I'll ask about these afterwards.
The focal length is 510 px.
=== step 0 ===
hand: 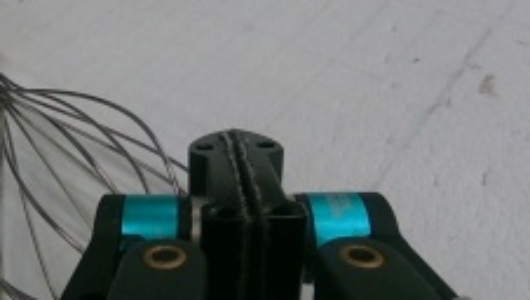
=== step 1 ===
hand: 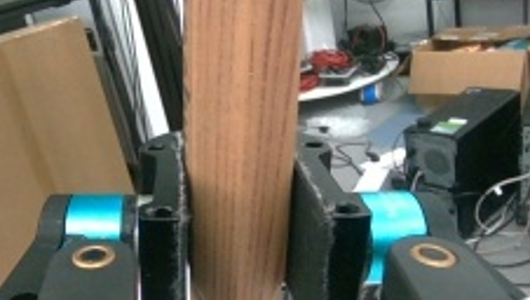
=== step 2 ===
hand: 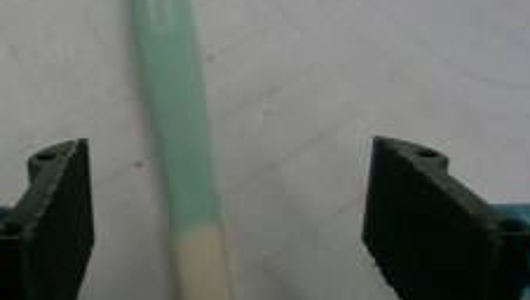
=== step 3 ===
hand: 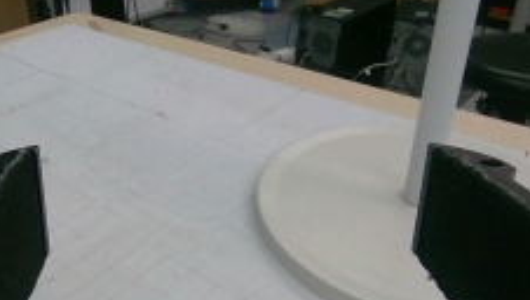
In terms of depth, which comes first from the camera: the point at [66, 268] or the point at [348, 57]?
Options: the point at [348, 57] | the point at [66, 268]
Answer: the point at [66, 268]
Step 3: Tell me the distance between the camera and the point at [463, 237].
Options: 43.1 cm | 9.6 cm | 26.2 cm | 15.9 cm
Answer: 9.6 cm
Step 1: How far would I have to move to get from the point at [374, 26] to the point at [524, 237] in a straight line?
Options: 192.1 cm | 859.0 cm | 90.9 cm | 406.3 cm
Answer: 192.1 cm
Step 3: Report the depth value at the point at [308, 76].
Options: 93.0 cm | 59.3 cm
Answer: 59.3 cm
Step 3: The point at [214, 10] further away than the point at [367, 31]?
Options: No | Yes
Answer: Yes
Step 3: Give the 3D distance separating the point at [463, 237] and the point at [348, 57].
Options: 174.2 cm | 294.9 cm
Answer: 174.2 cm
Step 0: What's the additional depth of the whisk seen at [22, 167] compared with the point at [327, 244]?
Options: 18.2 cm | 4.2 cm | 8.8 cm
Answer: 8.8 cm
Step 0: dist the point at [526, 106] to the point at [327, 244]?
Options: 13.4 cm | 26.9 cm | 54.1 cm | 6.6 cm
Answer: 13.4 cm
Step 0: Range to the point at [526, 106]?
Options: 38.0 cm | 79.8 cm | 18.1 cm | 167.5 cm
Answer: 18.1 cm
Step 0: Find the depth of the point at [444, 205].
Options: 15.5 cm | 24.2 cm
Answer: 15.5 cm
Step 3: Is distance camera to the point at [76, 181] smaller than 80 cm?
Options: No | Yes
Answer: Yes
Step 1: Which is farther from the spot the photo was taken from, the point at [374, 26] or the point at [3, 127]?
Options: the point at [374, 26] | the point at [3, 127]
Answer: the point at [374, 26]
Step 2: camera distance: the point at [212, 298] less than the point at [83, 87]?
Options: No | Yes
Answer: Yes
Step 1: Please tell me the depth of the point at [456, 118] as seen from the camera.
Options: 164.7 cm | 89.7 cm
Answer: 164.7 cm
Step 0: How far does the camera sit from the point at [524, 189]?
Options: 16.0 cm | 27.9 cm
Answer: 16.0 cm
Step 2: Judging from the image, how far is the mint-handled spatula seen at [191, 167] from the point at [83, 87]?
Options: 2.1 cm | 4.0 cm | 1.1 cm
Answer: 4.0 cm
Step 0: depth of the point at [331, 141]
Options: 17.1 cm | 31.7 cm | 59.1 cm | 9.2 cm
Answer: 17.1 cm
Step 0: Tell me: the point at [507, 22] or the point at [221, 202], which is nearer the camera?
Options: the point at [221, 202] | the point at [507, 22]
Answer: the point at [221, 202]
